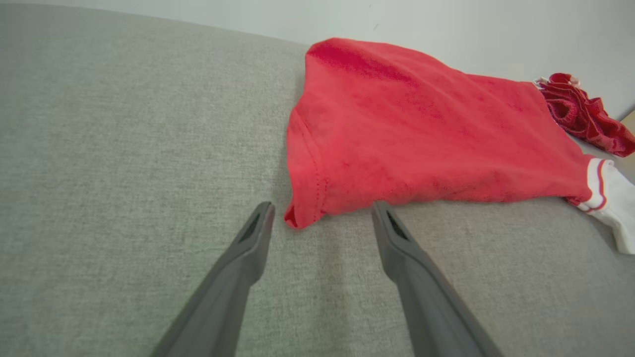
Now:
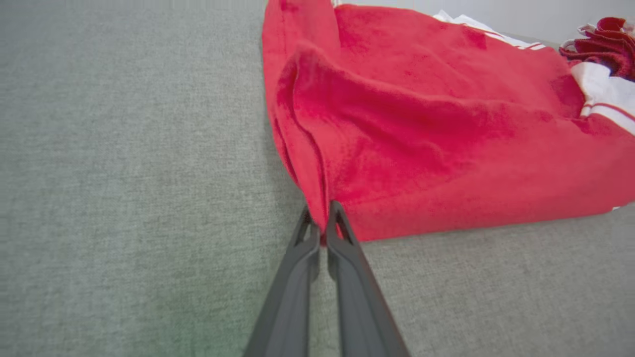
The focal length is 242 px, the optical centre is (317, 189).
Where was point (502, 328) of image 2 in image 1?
[443, 269]
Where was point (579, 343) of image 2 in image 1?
[519, 299]
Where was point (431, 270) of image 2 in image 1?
hidden
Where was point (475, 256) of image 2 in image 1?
[422, 213]
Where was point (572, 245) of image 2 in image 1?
[513, 223]
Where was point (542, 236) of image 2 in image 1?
[484, 212]
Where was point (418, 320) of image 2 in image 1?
[368, 248]
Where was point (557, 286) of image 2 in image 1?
[497, 250]
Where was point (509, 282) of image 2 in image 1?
[452, 238]
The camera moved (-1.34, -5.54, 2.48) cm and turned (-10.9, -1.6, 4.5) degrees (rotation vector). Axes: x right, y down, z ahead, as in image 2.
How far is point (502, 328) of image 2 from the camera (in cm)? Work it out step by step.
Same point in image 1: (443, 269)
Lens distortion: too large to triangulate
Depth ≈ 11.5 cm
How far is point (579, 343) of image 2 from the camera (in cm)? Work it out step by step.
Same point in image 1: (519, 299)
Lens distortion: too large to triangulate
Depth ≈ 12.2 cm
